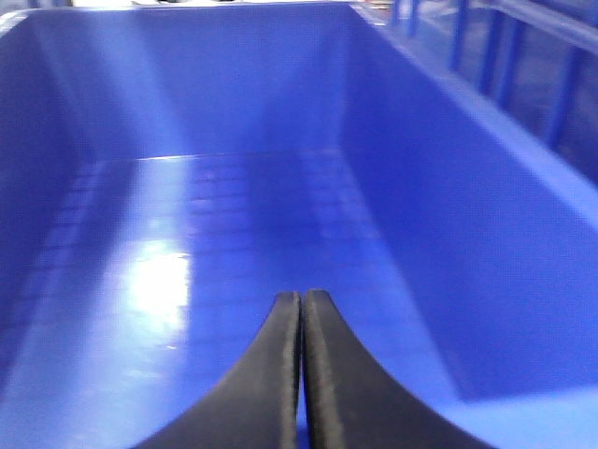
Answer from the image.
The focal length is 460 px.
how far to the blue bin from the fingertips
approx. 44.9 cm

